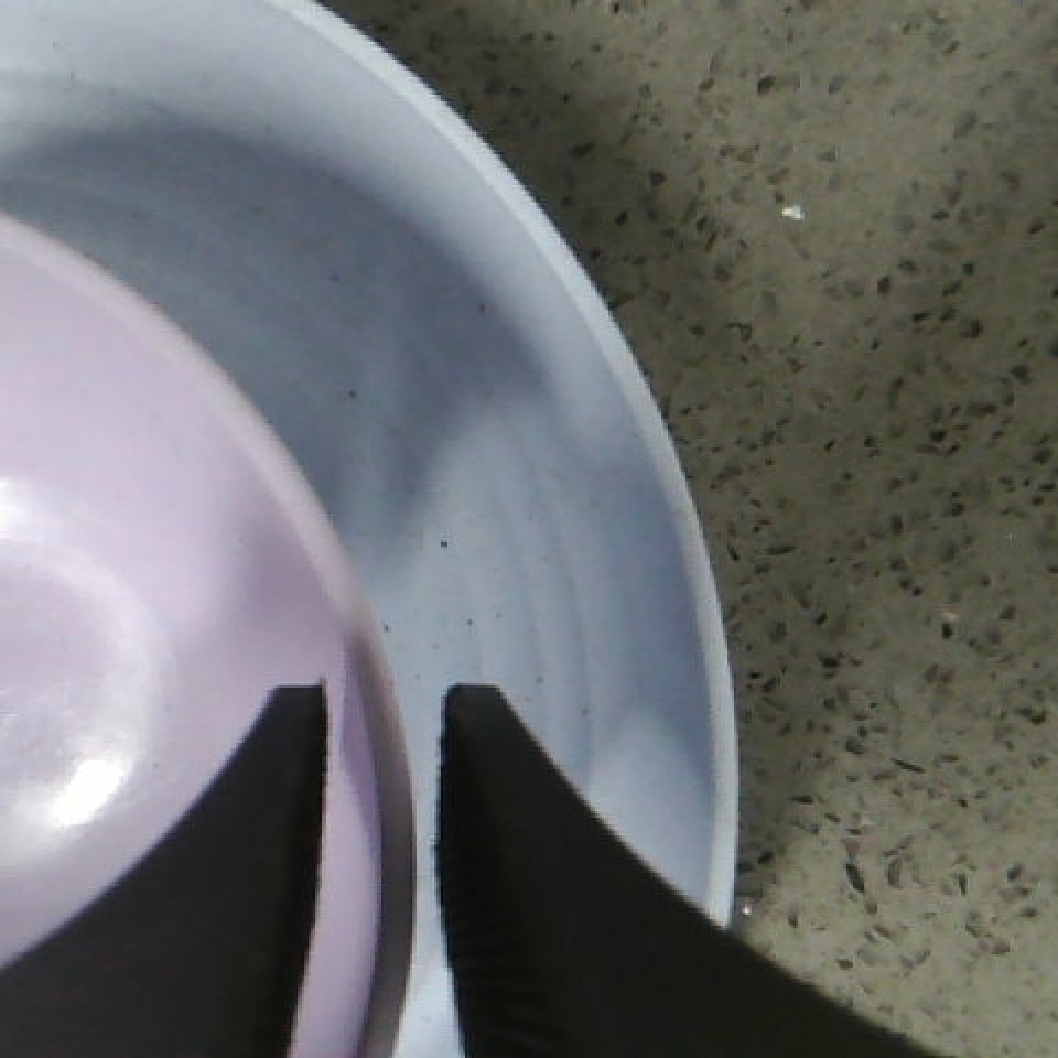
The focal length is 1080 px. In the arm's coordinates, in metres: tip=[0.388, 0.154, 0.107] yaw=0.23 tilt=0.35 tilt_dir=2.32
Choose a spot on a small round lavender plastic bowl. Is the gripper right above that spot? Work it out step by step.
Small round lavender plastic bowl: pixel (7, 563)
Spot straight below the gripper: (390, 768)
Error right in the picture ≈ -0.061 m
Error up in the picture ≈ 0.017 m
Picture right, in the arm's axes = (cos(yaw), sin(yaw)) = (cos(0.23), sin(0.23)) = (0.974, 0.228)
Picture up, in the arm's axes = (-sin(yaw), cos(yaw)) = (-0.228, 0.974)
Move = error right * picture right + error up * picture up = -0.061 * (0.974, 0.228) + 0.017 * (-0.228, 0.974) = (-0.063, 0.003) m
New position = tip + move = (0.388, 0.154) + (-0.063, 0.003) = (0.325, 0.157) m
Distance to move = sqrt((-0.063)^2 + 0.003^2) = 0.063 m
Lined up (within 0.02 m)? 0.063 >= 0.02, so no
